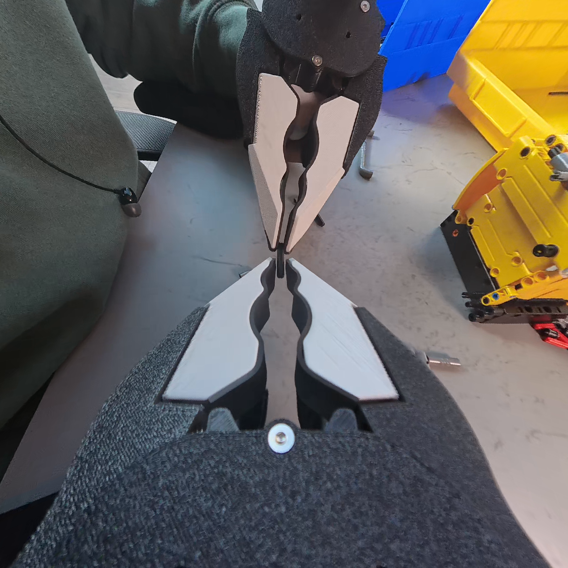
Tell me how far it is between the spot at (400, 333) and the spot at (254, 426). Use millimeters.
roughly 127 millimetres
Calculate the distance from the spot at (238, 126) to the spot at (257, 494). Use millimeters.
roughly 319 millimetres
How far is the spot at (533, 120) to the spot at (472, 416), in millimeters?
roughly 314 millimetres
